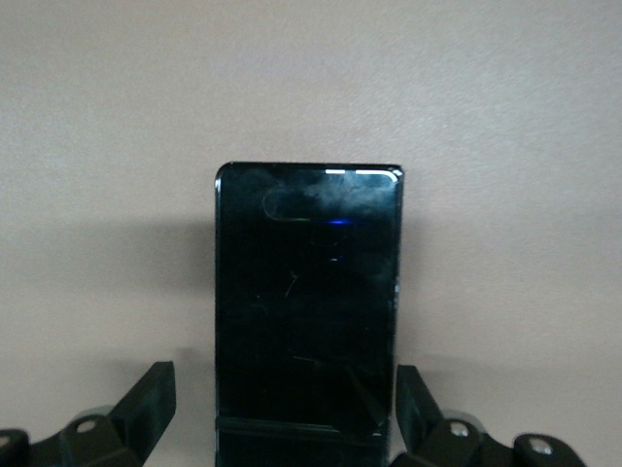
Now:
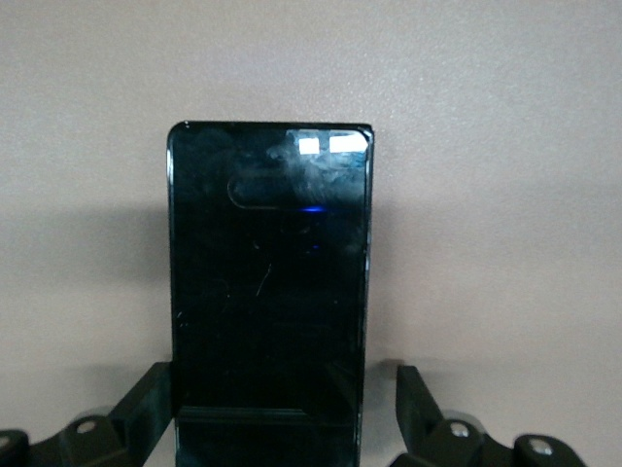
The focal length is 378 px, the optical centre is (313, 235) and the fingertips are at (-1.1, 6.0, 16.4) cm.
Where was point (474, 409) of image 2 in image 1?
[486, 410]
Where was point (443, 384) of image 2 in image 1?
[458, 389]
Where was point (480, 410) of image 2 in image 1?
[491, 411]
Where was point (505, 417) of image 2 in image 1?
[515, 419]
